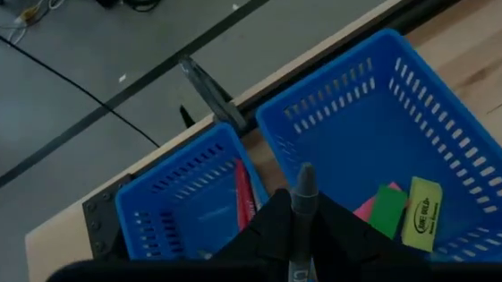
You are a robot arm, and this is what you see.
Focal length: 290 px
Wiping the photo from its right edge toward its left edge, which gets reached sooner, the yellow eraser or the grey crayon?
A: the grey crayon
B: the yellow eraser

B

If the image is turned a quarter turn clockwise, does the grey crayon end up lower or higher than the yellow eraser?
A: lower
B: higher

B

